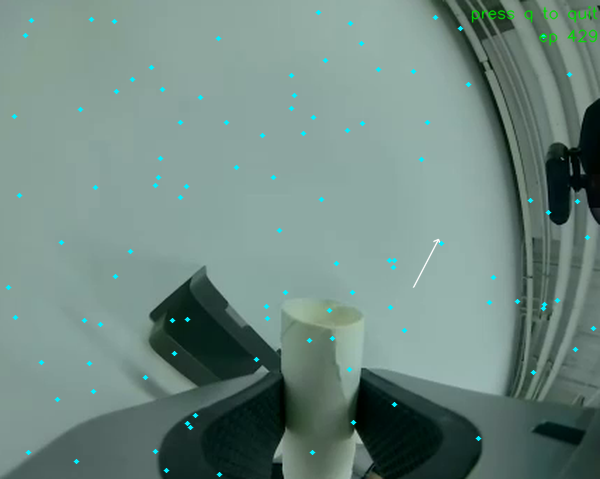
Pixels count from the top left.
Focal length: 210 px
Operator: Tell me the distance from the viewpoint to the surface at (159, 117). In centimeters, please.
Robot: 23.2 centimeters
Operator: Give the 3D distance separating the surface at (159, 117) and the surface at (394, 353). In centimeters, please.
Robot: 61.5 centimeters
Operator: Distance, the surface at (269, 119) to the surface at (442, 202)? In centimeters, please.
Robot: 47.7 centimeters
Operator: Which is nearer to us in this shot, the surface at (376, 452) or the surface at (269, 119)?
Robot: the surface at (376, 452)
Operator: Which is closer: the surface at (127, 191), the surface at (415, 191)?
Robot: the surface at (127, 191)
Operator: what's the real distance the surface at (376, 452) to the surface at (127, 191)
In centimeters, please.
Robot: 32.4 centimeters
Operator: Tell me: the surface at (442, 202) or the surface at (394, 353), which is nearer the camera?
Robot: the surface at (394, 353)
